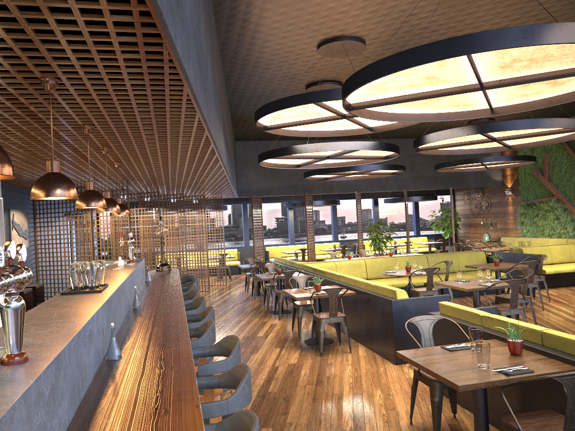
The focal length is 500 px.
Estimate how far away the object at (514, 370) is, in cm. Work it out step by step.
Opposite edges: (494, 369), (534, 371)
Physical span ≈ 26.6 cm
Span in pixels = √((534 - 494)² + (371 - 369)²) = 40 px
Distance = focal length · physical span / span in pixels = 500 · 26.6 / 40 = 332.5 cm
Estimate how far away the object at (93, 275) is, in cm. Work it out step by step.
Opposite edges: (92, 261), (93, 289)
Physical span ≈ 20.5 cm
Span in pixels = √((93 - 92)² + (289 - 261)²) = 28 px
Distance = focal length · physical span / span in pixels = 500 · 20.5 / 28 = 366.1 cm
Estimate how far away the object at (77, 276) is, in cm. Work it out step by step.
Opposite edges: (77, 262), (78, 289)
Physical span ≈ 19.9 cm
Span in pixels = √((78 - 77)² + (289 - 262)²) = 27 px
Distance = focal length · physical span / span in pixels = 500 · 19.9 / 27 = 368.5 cm
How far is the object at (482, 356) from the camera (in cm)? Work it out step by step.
Opposite edges: (482, 340), (482, 368)
Physical span ≈ 19.7 cm
Span in pixels = 368 - 340 = 28 px
Distance = focal length · physical span / span in pixels = 500 · 19.7 / 28 = 351.8 cm
